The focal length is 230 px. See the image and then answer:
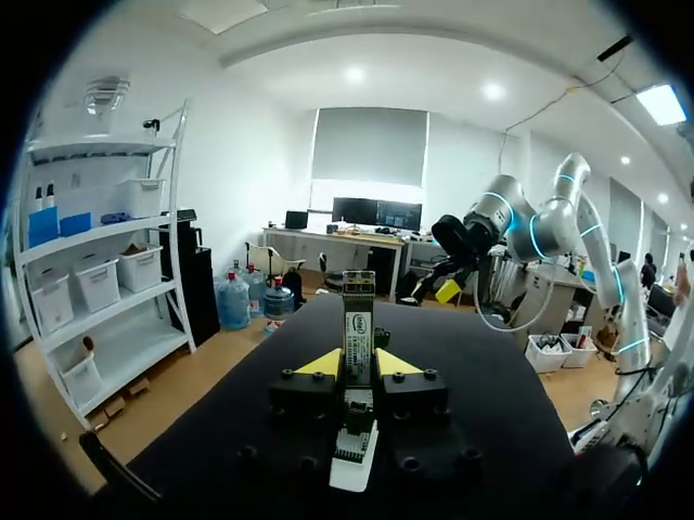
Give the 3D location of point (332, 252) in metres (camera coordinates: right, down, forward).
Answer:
(-0.370, -0.175, 3.299)

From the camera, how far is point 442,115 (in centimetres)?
252.4

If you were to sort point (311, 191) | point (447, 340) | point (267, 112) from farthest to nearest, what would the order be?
1. point (311, 191)
2. point (267, 112)
3. point (447, 340)

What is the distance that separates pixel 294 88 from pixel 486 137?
261.6 cm

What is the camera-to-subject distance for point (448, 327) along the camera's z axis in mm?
643

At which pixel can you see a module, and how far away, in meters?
(358,321), 0.107 meters

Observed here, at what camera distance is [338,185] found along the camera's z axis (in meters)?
3.137

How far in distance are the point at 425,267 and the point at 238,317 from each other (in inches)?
85.54

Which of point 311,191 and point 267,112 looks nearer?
point 267,112

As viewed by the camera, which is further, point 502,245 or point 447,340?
point 502,245

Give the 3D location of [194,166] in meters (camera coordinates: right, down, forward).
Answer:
(-1.468, -0.889, 1.523)

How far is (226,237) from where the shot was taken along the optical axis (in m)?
2.136

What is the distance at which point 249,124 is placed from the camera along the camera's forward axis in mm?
2050

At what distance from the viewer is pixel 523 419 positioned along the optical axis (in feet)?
0.886

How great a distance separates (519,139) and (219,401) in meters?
3.891

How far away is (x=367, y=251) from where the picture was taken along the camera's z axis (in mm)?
3154

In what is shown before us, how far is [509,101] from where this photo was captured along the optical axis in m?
1.598

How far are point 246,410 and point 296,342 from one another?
237 mm
